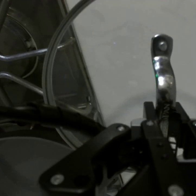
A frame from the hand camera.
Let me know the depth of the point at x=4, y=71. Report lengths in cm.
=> ~31.4 cm
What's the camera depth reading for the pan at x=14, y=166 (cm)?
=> ~31.7 cm
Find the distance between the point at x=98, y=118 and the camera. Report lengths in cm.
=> ~33.5 cm
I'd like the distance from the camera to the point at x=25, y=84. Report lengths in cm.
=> ~27.7 cm
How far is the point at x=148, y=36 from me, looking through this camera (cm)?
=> ~26.2 cm
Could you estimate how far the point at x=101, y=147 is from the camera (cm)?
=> ~10.7 cm
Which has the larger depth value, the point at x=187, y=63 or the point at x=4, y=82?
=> The point at x=4, y=82
